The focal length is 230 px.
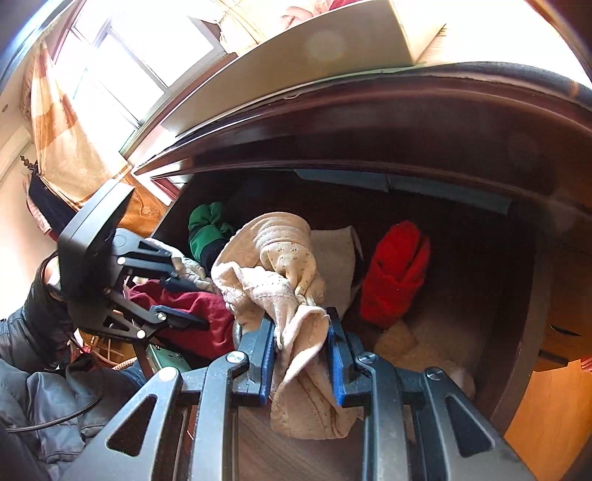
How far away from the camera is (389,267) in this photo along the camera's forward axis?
0.521ft

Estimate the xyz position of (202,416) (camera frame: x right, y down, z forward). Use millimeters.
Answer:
(-27, 45, 48)

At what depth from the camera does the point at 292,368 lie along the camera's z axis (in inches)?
3.29

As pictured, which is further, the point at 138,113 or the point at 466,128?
the point at 138,113

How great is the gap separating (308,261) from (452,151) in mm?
87

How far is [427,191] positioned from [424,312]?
129 millimetres

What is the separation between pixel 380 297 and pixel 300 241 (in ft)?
0.273

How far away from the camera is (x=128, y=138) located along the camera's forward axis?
1444 mm

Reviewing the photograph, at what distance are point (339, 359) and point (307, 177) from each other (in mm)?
287

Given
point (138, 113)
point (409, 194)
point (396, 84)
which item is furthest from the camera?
point (138, 113)

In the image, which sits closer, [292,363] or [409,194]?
[292,363]

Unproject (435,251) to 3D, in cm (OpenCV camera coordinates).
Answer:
(12.6, -0.4, 18.5)

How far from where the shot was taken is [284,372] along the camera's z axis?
88 millimetres

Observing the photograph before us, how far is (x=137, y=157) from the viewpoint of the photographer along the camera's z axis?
5.105 ft

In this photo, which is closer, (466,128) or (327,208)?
(466,128)

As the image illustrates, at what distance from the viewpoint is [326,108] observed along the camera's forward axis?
93mm

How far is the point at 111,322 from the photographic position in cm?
12.2

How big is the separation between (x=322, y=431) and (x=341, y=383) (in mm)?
38

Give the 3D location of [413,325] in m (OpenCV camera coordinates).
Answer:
(0.093, 0.057, 0.164)

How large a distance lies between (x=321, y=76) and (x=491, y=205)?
200 mm

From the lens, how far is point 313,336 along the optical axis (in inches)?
3.58

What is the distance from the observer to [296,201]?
30.8cm

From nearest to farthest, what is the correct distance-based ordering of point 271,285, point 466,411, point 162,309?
point 466,411
point 271,285
point 162,309
